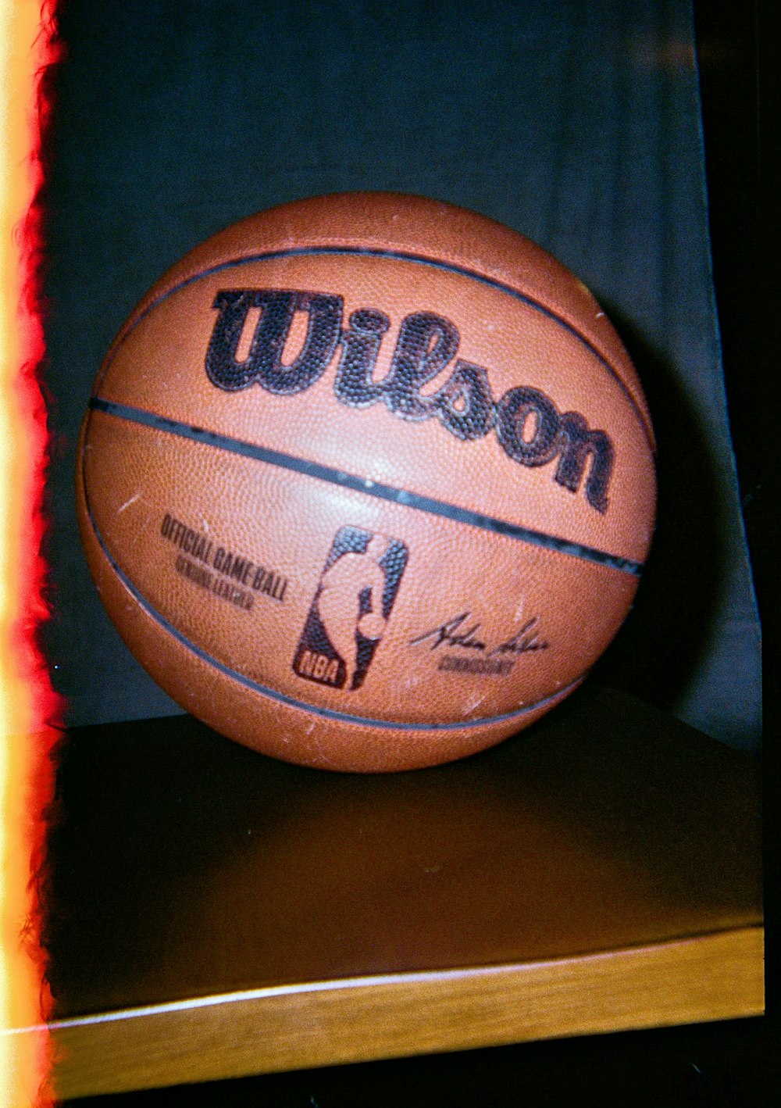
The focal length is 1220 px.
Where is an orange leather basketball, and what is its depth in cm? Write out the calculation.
Pixel: (369, 481)
Endpoints: (147, 667), (590, 294)
Size in the image = √((590 - 147)² + (667 - 294)²) = 579 px
Real size ≈ 23.9 cm
Depth = focal length · real size / size in the image = 1220 · 23.9 / 579 = 50.4 cm
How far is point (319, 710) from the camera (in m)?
0.512
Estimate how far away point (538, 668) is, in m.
0.523
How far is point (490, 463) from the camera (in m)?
0.490
